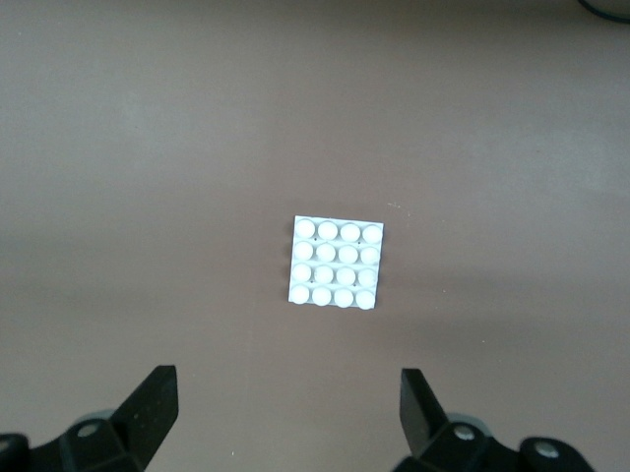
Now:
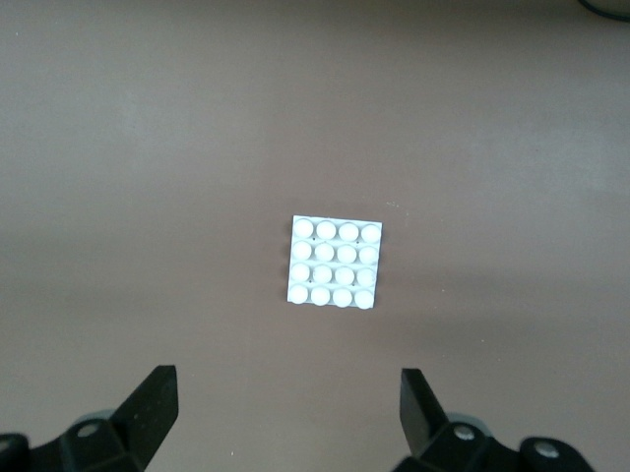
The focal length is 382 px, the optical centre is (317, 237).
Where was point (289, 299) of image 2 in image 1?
[291, 299]
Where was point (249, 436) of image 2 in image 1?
[250, 436]
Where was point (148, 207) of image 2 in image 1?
[150, 207]
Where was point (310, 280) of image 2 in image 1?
[311, 281]
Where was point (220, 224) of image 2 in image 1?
[221, 224]
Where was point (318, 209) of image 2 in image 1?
[319, 210]
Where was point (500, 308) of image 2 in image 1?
[501, 309]
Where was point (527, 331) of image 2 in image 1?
[527, 332]
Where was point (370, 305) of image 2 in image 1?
[371, 305]
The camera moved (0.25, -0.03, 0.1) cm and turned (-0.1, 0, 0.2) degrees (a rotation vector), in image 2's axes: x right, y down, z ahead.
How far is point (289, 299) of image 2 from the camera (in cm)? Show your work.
Same point in image 1: (291, 299)
Lens distortion: small
Without the rotation = (291, 299) rotated by (0.1, 0, -0.2) degrees = (291, 298)
Shift in x = 291 - 289 = 2 px, too small to triangulate
Depth by eye ≈ 56.3 cm
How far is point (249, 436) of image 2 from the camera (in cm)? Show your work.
Same point in image 1: (250, 436)
Lens distortion: small
Without the rotation = (250, 436) rotated by (0.1, 0, -0.2) degrees = (251, 435)
Shift in x = 251 - 249 = 2 px, too small to triangulate
Depth by eye ≈ 59.8 cm
